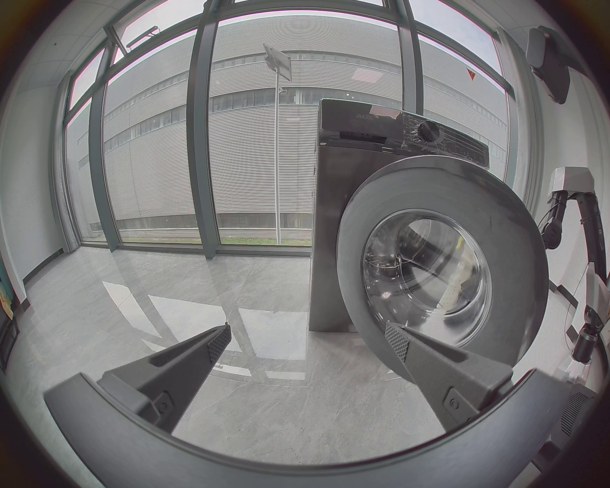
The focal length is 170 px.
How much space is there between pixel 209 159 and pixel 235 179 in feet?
0.884

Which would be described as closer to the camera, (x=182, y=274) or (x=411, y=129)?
(x=411, y=129)

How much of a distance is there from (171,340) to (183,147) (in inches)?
50.46

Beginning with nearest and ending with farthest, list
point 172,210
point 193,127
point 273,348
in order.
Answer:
point 273,348, point 193,127, point 172,210

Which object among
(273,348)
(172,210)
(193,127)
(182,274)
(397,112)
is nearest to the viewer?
(397,112)

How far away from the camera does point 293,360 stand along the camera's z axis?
0.563 m

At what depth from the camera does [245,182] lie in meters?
1.125

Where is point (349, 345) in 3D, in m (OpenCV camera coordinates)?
(0.189, 0.435, 0.623)

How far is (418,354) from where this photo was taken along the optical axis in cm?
6.2

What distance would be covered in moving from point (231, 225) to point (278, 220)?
1.305 ft

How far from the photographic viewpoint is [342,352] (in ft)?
1.957

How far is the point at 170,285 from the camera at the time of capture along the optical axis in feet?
2.928

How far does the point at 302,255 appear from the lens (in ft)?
4.274

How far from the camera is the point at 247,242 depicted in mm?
1337

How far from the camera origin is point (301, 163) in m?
1.065

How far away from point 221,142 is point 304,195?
0.720m

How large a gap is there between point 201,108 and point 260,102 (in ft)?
1.356

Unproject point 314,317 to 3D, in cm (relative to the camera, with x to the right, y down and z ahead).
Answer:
(3.9, 29.7, 62.9)

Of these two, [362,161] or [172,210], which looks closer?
[362,161]

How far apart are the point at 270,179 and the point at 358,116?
0.890 m

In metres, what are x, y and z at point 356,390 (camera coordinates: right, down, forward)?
(0.182, 0.518, 0.446)

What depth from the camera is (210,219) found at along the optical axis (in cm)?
117.6

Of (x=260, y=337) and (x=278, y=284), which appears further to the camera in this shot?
(x=278, y=284)
